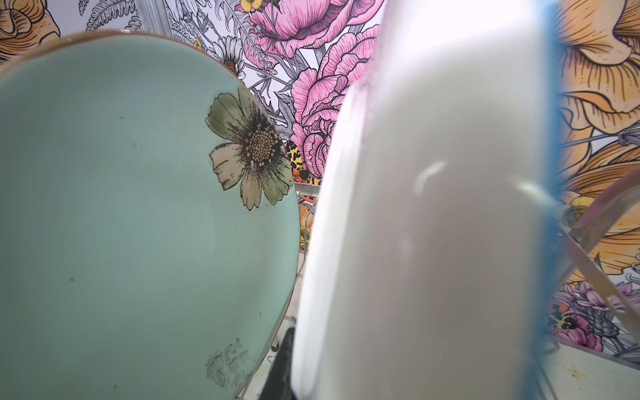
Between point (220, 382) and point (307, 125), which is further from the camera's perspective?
point (307, 125)

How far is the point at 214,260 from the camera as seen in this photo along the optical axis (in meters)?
0.152

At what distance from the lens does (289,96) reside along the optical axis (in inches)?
19.15

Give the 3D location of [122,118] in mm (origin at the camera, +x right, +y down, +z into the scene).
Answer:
(-85, -39, 99)

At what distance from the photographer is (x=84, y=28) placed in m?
0.424

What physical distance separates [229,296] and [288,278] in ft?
0.212

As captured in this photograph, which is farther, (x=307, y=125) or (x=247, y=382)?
(x=307, y=125)

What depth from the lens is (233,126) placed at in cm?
16.7

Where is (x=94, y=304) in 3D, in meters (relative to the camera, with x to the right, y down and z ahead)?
(-0.088, 0.034, 0.090)

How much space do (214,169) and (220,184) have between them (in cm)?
1.0

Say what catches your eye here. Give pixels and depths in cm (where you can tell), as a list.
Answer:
- white plate (433, 208)
- pale green plate (138, 225): 10.8 cm

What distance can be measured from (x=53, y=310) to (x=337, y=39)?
473mm

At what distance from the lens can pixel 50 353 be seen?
2.97 inches

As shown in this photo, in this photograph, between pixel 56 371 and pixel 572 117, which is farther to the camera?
pixel 572 117

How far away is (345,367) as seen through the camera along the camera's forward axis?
4.08 inches

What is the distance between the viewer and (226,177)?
16.5 centimetres

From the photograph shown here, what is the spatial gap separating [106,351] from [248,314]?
3.64 inches

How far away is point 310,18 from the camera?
40.4 centimetres
